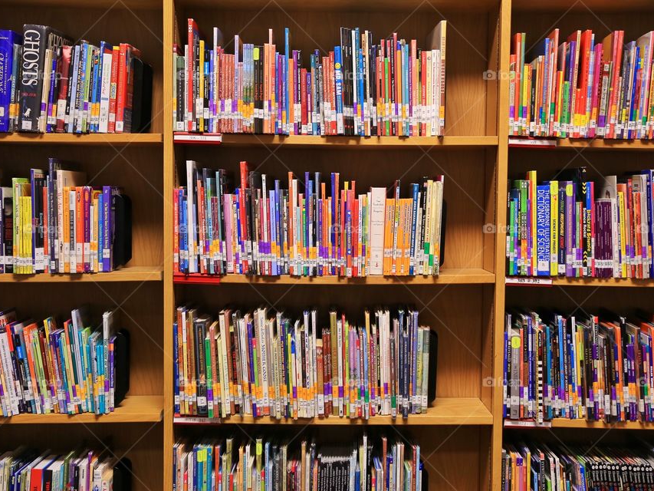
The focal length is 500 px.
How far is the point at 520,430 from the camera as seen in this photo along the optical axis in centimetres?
199

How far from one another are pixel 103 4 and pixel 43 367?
1342 millimetres

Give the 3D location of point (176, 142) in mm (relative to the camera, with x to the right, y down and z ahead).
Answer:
(-505, -347, 1700)

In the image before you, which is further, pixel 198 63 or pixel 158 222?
pixel 158 222

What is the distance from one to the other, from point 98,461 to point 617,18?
2587 mm

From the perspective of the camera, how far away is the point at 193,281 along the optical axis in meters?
1.71

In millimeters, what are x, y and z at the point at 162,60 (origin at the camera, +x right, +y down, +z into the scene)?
(-644, -721, 1977)

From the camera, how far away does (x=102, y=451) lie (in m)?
1.95

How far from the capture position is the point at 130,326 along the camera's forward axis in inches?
79.2

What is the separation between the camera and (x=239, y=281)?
1703 mm

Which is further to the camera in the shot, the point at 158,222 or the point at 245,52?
the point at 158,222

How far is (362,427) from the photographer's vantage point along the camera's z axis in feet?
6.50

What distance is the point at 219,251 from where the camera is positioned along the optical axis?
170 centimetres

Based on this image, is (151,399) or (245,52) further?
(151,399)

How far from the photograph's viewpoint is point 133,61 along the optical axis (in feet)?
5.73

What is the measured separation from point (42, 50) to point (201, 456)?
1.47 metres

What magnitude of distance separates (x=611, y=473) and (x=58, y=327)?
2.11 meters

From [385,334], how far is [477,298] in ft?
1.61

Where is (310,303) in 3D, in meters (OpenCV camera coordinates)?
(-0.06, 0.23, 1.99)

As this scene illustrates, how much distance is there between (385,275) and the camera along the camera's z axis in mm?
1720

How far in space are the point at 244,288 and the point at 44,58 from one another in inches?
41.1
